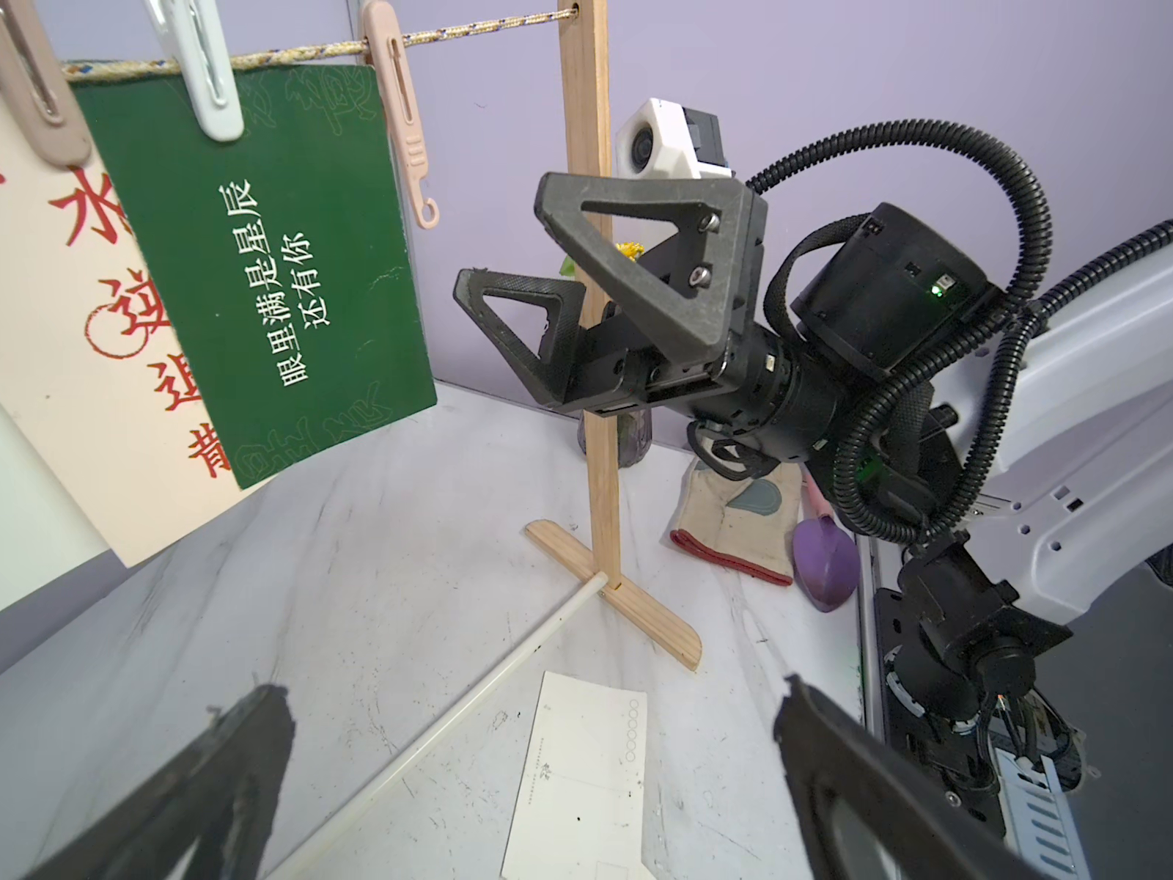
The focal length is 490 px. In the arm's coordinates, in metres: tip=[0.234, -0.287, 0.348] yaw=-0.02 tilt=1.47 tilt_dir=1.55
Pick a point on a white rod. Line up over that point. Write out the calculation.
White rod: pixel (457, 716)
Spot straight below the gripper: below the picture
Offset right in the picture ≈ -0.075 m
Offset up in the picture ≈ 0.177 m
Picture right, in the arm's axes = (cos(yaw), sin(yaw)) = (cos(-0.02), sin(-0.02)) = (1.000, -0.020)
Picture up, in the arm's axes = (-sin(yaw), cos(yaw)) = (0.020, 1.000)
Move = offset right × picture right + offset up × picture up = -0.075 × (1.000, -0.020) + 0.177 × (0.020, 1.000) = (-0.071, 0.178) m
Goal = tip + move = (0.234, -0.287) + (-0.071, 0.178) = (0.163, -0.109) m
Length of the move = √((-0.071)² + 0.178²) = 0.192 m
Already lined up (within 0.02 m)? 0.192 ≥ 0.02, so no
